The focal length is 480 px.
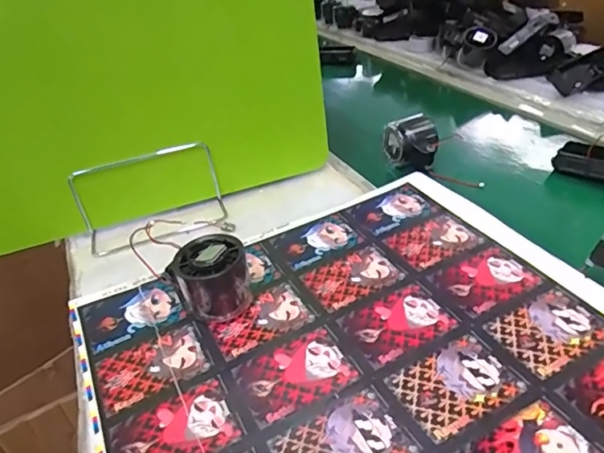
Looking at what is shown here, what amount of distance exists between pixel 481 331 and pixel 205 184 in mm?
331

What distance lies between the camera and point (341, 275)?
1.430 ft

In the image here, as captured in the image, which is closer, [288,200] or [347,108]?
[288,200]

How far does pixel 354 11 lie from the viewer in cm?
112.9

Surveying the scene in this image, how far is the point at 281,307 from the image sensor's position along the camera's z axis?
413 millimetres

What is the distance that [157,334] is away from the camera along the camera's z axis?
40.3cm

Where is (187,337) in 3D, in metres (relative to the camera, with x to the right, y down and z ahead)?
(-0.093, 0.091, 0.395)

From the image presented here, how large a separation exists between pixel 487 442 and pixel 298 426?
11.9cm

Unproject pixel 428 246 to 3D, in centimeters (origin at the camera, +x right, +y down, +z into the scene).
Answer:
(11.9, 1.8, 45.4)

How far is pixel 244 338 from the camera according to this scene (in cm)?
38.8

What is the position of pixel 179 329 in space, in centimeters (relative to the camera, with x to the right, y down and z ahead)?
(-10.2, 8.6, 40.4)

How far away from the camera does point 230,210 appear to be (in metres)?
0.551

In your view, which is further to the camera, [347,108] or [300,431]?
[347,108]

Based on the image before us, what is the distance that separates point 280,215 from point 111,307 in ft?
0.630

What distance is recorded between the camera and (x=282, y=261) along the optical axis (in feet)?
1.525

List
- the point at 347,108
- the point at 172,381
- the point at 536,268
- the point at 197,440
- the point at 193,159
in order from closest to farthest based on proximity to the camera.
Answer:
1. the point at 197,440
2. the point at 172,381
3. the point at 536,268
4. the point at 193,159
5. the point at 347,108

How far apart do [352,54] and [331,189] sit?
1.902 feet

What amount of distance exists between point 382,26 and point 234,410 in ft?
3.116

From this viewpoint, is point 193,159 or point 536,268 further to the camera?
point 193,159

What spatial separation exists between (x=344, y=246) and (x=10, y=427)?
19.13 inches

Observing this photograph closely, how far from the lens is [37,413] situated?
615mm

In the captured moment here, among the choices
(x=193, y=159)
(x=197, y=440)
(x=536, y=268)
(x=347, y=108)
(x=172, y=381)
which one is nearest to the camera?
(x=197, y=440)

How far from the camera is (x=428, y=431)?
1.014 feet
